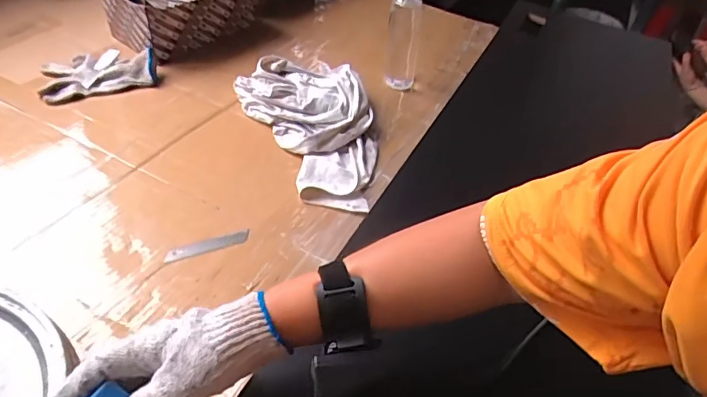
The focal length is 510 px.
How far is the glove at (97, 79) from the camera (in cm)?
82.1
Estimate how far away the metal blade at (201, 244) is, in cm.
60.5
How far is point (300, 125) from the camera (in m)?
0.74
